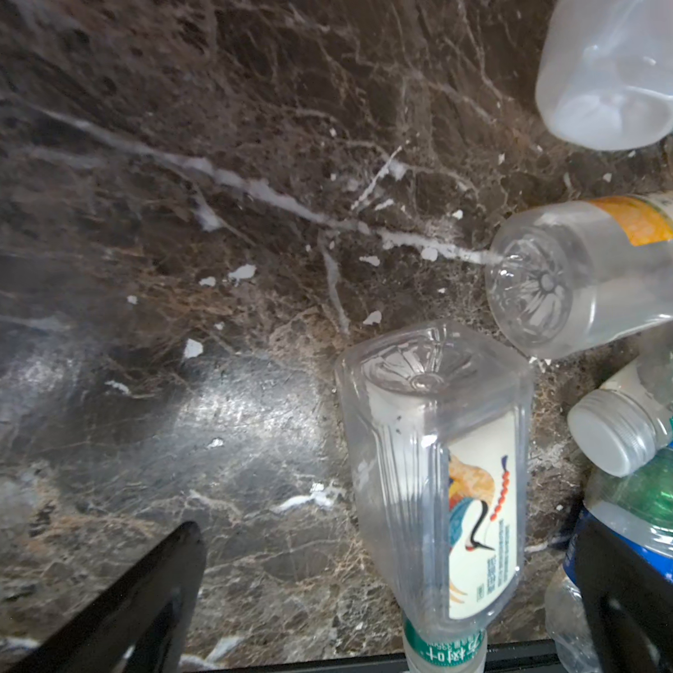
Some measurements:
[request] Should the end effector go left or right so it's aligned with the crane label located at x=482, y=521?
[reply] Right.
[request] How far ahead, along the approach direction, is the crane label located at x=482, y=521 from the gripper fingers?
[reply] 0.9 in.
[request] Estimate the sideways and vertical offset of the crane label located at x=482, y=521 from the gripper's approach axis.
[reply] Right 1.3 in, then down 0.9 in.
